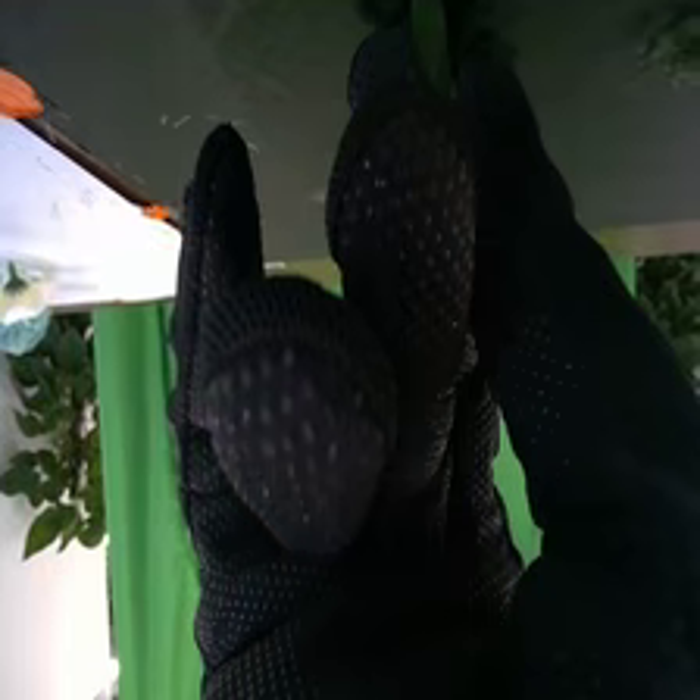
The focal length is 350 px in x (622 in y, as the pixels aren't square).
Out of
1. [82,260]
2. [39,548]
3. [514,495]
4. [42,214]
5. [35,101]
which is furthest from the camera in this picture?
[39,548]

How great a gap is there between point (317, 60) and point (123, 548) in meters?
1.569

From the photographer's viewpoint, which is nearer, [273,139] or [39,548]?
[273,139]

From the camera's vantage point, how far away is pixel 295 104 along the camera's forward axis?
0.370 feet

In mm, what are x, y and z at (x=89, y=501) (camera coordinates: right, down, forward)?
(-2018, 661, 2669)

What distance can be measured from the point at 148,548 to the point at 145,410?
292mm

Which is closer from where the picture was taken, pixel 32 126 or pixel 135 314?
pixel 32 126

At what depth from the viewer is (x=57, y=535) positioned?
2537 millimetres

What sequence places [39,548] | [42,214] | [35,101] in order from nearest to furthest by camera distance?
[35,101]
[42,214]
[39,548]

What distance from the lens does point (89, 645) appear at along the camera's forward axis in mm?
2959

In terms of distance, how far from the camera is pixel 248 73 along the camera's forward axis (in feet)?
0.337

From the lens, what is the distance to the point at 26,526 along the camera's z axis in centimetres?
244.1

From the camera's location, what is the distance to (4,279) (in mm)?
237

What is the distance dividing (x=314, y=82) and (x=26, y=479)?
10.736 feet

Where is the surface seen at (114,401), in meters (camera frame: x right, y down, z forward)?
(-0.886, 0.112, 1.296)

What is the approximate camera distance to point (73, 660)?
2.834m

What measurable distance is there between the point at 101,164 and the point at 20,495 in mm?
3184

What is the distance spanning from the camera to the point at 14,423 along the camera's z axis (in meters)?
2.395

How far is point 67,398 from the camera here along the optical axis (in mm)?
2524

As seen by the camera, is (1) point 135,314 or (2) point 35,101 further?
(1) point 135,314

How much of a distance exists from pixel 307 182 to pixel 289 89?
0.068 m

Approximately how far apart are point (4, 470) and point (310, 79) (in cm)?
323.5

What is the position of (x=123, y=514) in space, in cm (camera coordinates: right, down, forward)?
(-87.5, 35.6, 133.1)
